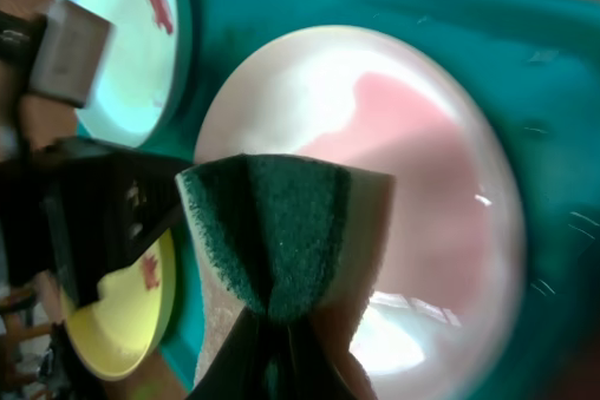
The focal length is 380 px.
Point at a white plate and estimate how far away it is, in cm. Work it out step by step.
Position in the image: (337, 97)
Edges: (268, 45), (501, 347)
Apparent size = √((501 − 268)² + (347 − 45)²) = 381 px
True size ≈ 17.2 cm
Depth = focal length × true size ÷ apparent size = 380 × 17.2 ÷ 381 = 17.2 cm
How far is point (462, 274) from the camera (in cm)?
15.1
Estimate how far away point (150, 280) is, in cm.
31.4
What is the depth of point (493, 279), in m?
0.141
